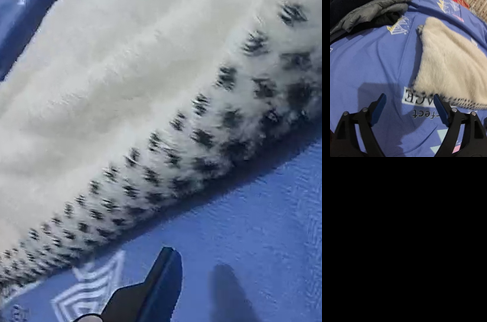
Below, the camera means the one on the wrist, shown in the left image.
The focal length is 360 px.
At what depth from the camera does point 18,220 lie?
25.7 cm

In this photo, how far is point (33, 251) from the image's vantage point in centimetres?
25.0

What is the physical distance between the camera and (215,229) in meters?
0.153

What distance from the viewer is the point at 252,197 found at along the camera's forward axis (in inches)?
5.64

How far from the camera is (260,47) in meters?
0.109

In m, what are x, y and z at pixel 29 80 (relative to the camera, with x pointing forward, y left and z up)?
(0.283, 0.112, 0.064)

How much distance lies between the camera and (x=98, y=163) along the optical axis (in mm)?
193

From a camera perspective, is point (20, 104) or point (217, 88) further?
point (20, 104)

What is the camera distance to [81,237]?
208 mm

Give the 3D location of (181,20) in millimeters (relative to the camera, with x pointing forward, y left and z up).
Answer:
(158, -7, 64)

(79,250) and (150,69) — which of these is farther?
(79,250)

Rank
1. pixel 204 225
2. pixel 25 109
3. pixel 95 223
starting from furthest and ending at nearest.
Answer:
pixel 25 109 → pixel 95 223 → pixel 204 225

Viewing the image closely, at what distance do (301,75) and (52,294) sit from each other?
228mm

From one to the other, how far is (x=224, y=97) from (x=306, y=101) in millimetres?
29

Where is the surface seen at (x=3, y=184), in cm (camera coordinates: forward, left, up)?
(27.3, 12.9, -1.8)

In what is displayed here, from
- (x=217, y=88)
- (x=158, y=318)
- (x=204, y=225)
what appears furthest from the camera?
(x=204, y=225)

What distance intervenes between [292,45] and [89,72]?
134 mm

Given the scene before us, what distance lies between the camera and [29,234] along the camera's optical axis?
0.800 ft

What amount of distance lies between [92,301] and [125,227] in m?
0.057

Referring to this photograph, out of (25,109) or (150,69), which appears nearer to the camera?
(150,69)

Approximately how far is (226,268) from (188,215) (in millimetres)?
34

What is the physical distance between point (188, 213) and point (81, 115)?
88 mm

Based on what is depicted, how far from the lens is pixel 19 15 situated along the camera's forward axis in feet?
1.735
